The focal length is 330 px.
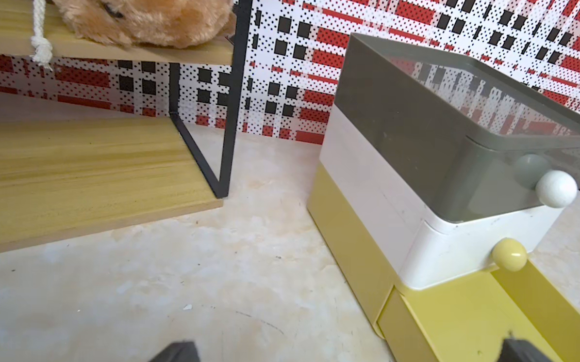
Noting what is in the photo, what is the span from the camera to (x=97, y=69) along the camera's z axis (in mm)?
536

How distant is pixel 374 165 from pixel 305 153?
0.273m

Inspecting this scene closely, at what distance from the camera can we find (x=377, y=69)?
0.919 ft

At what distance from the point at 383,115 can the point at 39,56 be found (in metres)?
0.246

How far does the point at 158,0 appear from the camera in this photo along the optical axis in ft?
0.767

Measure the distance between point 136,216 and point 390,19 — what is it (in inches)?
17.57

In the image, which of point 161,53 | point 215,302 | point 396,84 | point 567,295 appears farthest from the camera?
point 567,295

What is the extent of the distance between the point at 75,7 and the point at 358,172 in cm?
24.6

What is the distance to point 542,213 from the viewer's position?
0.274m

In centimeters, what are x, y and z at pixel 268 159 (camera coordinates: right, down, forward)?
(-2.8, -3.1, 52.3)

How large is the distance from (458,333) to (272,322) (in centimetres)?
19.2

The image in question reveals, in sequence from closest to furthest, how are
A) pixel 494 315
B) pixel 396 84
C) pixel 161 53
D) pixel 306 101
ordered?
1. pixel 396 84
2. pixel 161 53
3. pixel 494 315
4. pixel 306 101

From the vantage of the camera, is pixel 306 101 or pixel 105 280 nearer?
pixel 105 280

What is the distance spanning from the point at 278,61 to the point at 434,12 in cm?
26.8

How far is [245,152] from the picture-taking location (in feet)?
1.719

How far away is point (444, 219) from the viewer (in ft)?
0.733

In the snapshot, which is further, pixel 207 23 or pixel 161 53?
pixel 161 53

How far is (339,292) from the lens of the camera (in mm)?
345

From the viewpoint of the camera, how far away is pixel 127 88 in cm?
55.6

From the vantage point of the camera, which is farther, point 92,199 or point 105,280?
point 92,199

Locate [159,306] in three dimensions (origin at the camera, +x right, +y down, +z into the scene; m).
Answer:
(-0.107, 0.101, 0.308)

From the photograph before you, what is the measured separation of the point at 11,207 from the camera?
0.357m

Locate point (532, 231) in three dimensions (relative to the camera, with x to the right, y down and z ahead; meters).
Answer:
(0.243, 0.048, 0.292)
